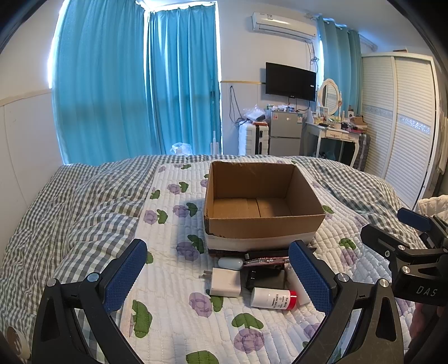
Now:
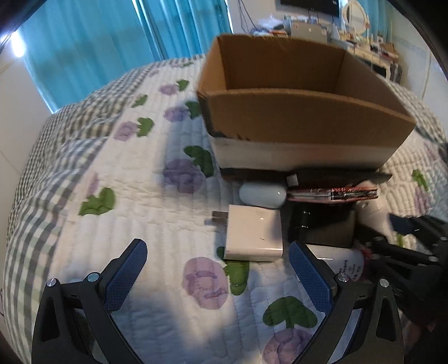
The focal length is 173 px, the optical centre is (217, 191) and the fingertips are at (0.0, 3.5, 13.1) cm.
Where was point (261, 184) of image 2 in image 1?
[230, 258]
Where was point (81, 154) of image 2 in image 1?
[125, 226]
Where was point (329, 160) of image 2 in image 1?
[267, 245]
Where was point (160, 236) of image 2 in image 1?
[177, 280]
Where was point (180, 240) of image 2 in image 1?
[186, 283]
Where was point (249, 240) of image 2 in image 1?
[223, 284]
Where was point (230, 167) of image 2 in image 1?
[213, 249]
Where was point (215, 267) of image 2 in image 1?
[205, 298]
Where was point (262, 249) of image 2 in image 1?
[230, 288]
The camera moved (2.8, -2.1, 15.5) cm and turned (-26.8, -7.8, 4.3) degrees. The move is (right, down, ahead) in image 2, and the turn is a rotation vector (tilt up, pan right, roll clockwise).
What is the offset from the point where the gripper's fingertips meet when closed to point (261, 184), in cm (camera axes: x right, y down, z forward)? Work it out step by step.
Match in image 1: (230, 258)
Lens distortion: too large to triangulate
Depth ≈ 16.6 cm
Right of the camera = (x − centre x) × depth / focal length = (261 − 217) × 16.6 / 173 = 4.2 cm
Down from the camera = (y − centre y) × depth / focal length = (184 − 191) × 16.6 / 173 = -0.7 cm
Offset = (right, down, depth) − fingertips = (4.2, -0.7, 16.6) − (0.0, 3.5, 13.1) = (4.2, -4.2, 3.5) cm
Would the fingertips close on that exact spot? no
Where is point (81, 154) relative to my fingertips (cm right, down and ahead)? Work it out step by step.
Match in image 1: (125, 226)
Lens distortion: too large to triangulate
Depth ≈ 15.3 cm
Right of the camera ≈ -16.0 cm
Down from the camera ≈ -4.3 cm
Offset = (right, down, depth) − fingertips = (-16.0, -4.3, 15.3) − (0.0, 3.5, 13.1) = (-16.0, -7.8, 2.2) cm
Would the fingertips close on that exact spot? no
